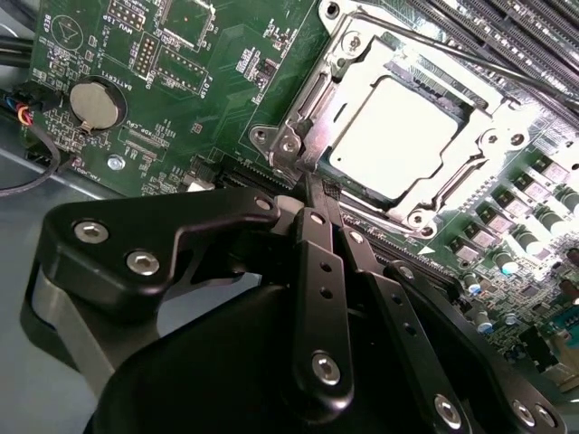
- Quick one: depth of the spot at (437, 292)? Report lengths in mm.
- 113 mm
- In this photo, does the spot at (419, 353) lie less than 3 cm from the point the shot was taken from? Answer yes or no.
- no
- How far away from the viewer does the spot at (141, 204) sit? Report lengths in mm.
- 86 mm
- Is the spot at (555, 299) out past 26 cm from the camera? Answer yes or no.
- no
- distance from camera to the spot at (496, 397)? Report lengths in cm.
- 7.9 cm
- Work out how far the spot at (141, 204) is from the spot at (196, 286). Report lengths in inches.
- 1.1 in
